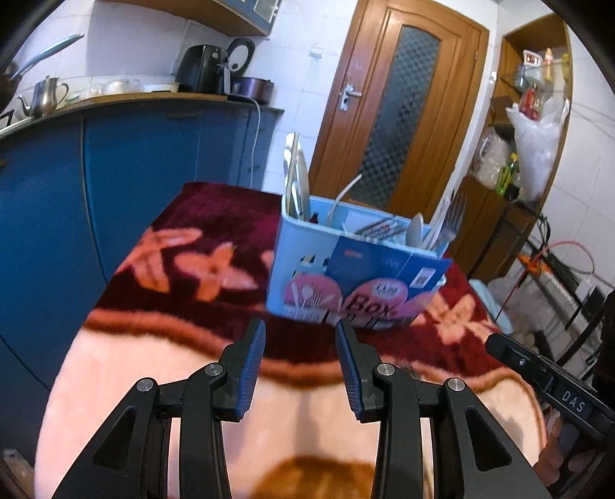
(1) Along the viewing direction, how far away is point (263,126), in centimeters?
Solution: About 118.2 cm
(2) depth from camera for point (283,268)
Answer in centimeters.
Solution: About 20.4 cm
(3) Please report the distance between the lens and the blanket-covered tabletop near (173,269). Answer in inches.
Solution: About 10.0 in
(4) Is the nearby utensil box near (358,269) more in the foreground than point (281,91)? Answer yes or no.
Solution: Yes
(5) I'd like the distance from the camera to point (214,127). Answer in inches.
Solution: About 30.3 in
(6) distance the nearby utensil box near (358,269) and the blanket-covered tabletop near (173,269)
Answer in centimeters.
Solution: About 20.8 cm
